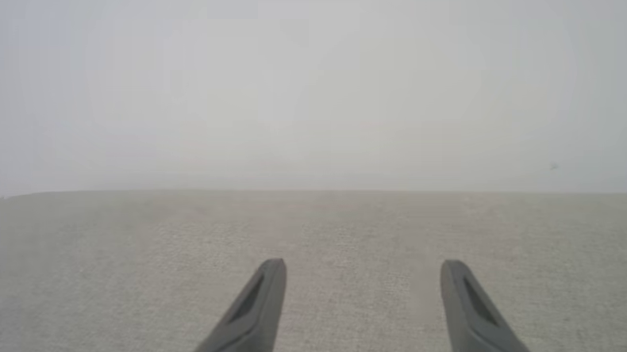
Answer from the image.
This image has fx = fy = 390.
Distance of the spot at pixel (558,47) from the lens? 461 millimeters
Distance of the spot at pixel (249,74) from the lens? 573 millimeters
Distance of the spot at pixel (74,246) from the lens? 413 millimeters
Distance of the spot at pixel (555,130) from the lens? 502 millimeters
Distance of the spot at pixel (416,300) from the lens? 262 millimeters
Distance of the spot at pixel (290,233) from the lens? 368 millimeters
